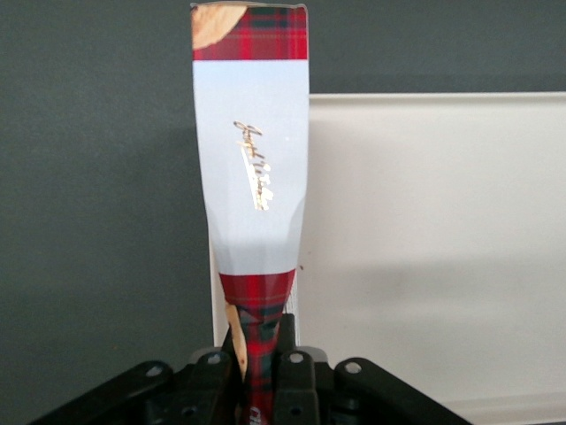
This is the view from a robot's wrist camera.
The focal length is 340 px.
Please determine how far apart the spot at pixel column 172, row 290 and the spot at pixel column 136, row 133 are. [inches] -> 4.7in
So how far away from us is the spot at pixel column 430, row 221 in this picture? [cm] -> 27.7cm
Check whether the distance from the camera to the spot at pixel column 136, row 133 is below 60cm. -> yes
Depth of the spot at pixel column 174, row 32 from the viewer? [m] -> 0.246m
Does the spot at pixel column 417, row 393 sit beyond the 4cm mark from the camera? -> yes
